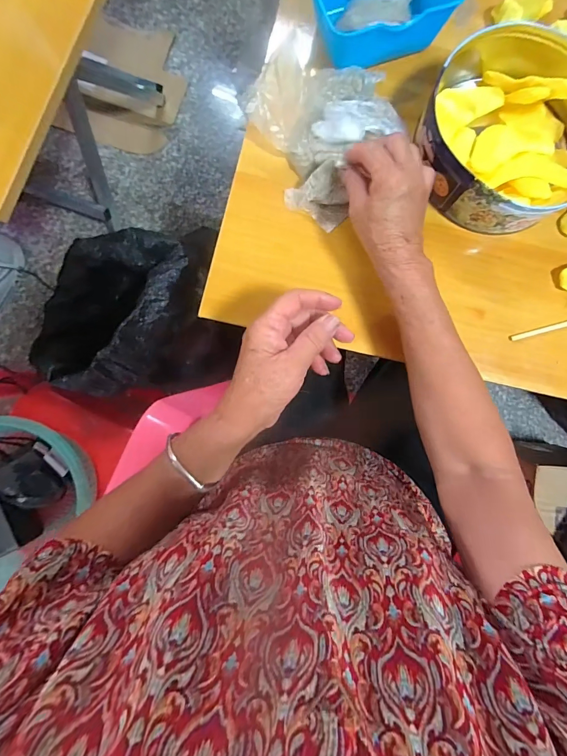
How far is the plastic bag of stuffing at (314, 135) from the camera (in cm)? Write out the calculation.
Endpoints: (381, 73), (292, 210)
Actual size ≈ 16.9 cm
Size in pixels = √((381 − 292)² + (210 − 73)²) = 163 px
Focal length ≈ 360 px
Depth = focal length × actual size / size in pixels = 360 × 16.9 / 163 = 37.3 cm
